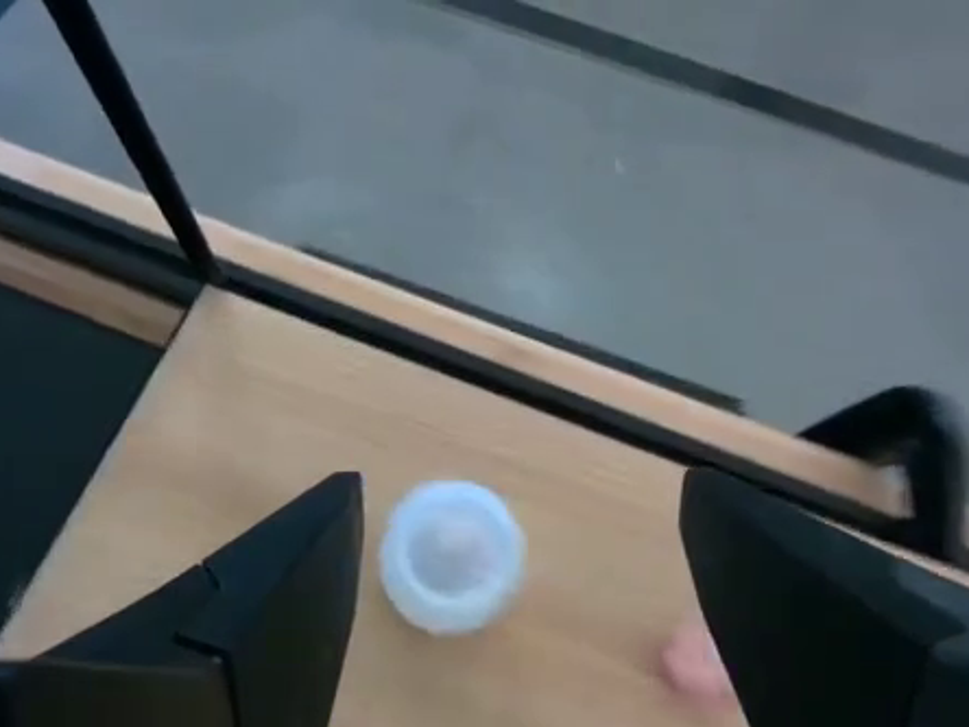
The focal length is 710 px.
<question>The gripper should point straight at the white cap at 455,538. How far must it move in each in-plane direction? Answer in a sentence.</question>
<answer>It needs 0.015 m left and 0.031 m down.</answer>
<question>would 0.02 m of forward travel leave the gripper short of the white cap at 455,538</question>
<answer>yes</answer>
